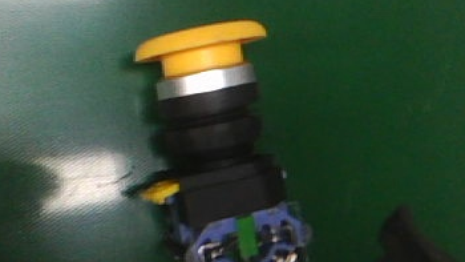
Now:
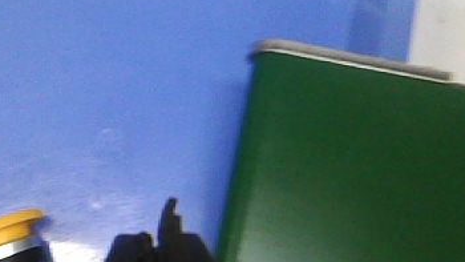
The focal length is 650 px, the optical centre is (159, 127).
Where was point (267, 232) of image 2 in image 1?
out of view
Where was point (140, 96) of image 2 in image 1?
out of view
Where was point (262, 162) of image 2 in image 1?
out of view
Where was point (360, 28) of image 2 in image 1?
out of view
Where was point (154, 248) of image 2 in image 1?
on the gripper
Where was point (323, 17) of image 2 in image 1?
out of view
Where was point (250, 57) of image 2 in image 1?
out of view
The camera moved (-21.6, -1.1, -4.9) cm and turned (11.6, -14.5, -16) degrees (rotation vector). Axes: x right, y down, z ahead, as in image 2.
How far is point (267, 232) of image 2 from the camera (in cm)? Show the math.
Same point in image 1: out of view, so can't triangulate
Depth ~ 25.1 cm
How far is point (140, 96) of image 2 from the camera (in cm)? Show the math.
Same point in image 1: out of view, so can't triangulate
Depth ~ 33.0 cm
